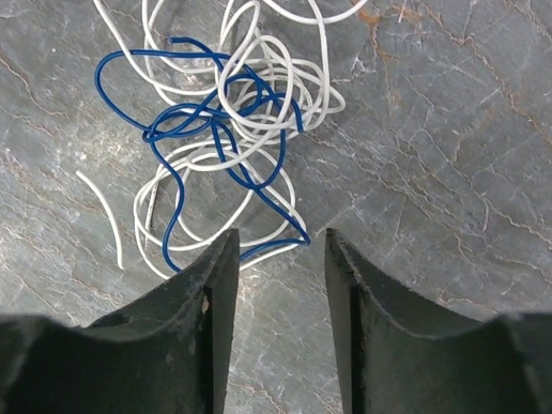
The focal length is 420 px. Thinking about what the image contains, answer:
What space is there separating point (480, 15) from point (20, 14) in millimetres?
194

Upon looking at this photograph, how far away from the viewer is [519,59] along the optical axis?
0.548ft

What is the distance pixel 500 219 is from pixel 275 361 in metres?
0.121

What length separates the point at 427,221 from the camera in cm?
18.2

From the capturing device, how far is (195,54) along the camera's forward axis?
165 mm

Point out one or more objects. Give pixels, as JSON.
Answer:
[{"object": "dark blue cable", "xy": [195, 127]}]

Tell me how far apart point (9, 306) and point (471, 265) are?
0.217 meters

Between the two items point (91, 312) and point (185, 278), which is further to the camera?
point (91, 312)

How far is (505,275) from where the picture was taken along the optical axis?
18.5cm

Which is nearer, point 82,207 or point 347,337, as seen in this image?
point 347,337

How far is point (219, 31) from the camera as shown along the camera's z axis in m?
0.174

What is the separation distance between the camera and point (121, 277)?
0.197 m

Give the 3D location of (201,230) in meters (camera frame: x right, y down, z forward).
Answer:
(-0.033, 0.010, 0.190)

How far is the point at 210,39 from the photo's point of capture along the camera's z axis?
17.4 cm

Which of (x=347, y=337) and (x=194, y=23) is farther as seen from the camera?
(x=194, y=23)

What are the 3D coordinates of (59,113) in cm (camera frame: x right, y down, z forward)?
(-9.6, -4.1, 18.5)

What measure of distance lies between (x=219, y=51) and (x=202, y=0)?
2.2cm

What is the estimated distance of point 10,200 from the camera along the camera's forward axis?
19.4cm
